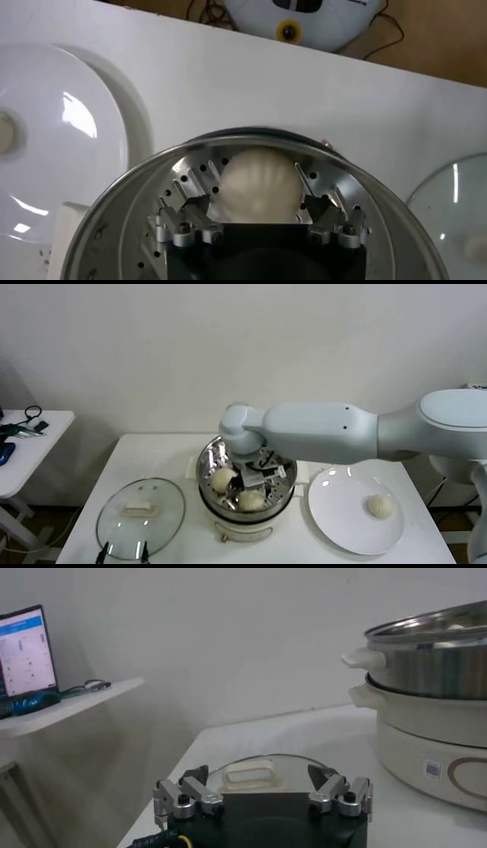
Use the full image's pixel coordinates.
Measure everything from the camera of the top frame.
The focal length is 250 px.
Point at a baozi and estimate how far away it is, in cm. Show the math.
Location: (257, 186)
Edges: (219, 184), (303, 186)
Size in the image = √((303 − 219)² + (186 − 184)²) = 84 px
Actual size ≈ 7.3 cm
Depth = focal length × actual size ÷ size in the image = 250 × 7.3 ÷ 84 = 21.7 cm
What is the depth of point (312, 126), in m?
0.38
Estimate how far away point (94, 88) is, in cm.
37.7
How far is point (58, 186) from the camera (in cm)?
41.6
